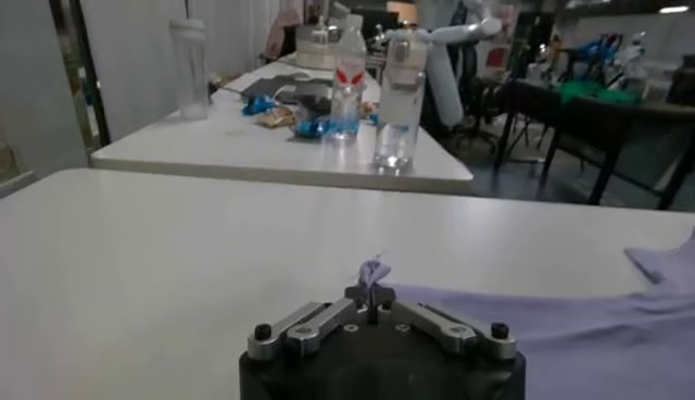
Between the spot at pixel 503,99 and the spot at pixel 667,367, the more distant from the lens is the spot at pixel 503,99.
The distance between the lens and the spot at pixel 239,50 is 3.91 m.
A straight line from the spot at pixel 355,213 to the spot at pixel 181,224 would be 0.19 m long.
The spot at pixel 355,213 appears at a camera distance of 0.43 m.
Of the spot at pixel 181,224 and the spot at pixel 582,153, the more remote from the camera is the spot at pixel 582,153.
